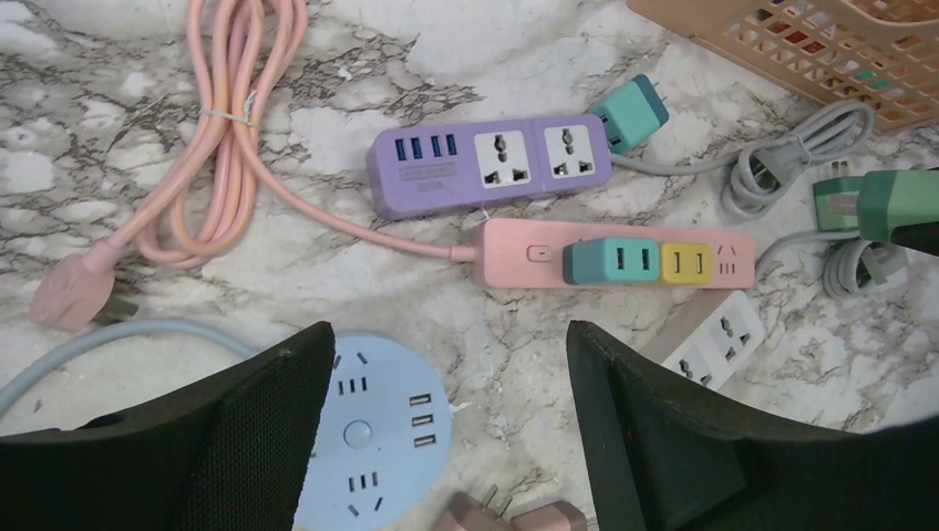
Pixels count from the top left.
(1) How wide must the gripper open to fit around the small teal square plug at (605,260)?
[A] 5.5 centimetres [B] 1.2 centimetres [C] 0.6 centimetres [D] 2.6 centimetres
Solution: D
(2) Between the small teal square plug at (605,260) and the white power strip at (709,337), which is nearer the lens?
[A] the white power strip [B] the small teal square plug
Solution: B
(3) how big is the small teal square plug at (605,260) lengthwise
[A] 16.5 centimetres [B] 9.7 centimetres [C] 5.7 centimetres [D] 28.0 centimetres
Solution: C
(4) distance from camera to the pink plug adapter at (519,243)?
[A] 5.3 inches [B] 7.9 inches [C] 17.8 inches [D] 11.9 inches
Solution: D
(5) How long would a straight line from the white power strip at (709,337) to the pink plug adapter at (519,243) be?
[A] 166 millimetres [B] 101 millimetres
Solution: A
